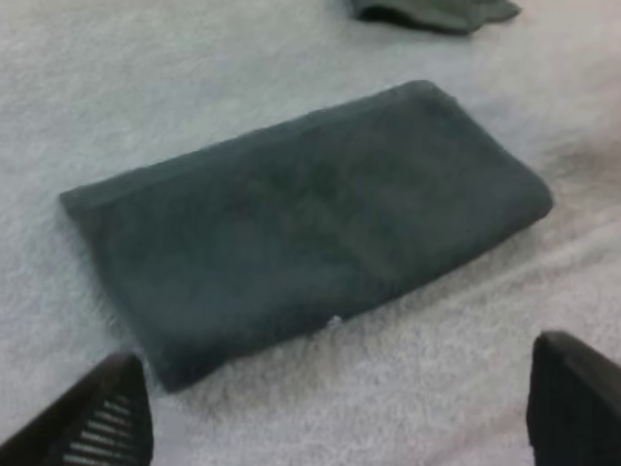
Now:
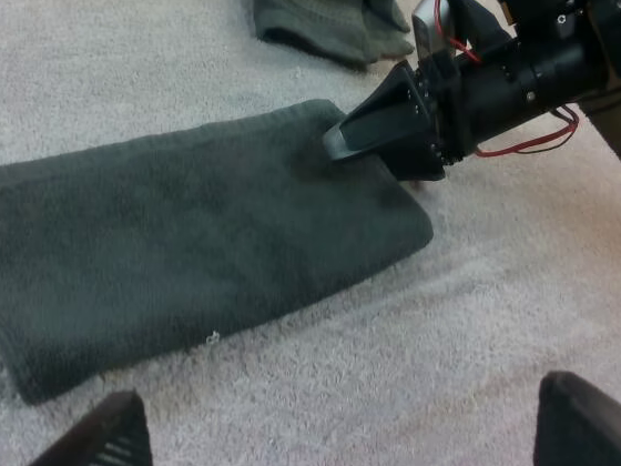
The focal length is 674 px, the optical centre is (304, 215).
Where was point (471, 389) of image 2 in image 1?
hidden
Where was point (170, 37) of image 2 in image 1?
[270, 30]
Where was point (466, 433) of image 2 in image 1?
hidden
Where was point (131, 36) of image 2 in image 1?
[233, 33]
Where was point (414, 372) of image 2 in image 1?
hidden
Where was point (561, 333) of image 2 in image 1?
out of view
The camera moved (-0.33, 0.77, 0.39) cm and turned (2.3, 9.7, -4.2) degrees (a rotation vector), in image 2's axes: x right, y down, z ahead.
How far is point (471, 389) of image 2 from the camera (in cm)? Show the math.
Same point in image 1: hidden, so can't triangulate
Estimated depth ≈ 46.2 cm
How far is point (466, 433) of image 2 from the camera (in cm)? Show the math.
Same point in image 1: hidden, so can't triangulate
Estimated depth ≈ 44.2 cm
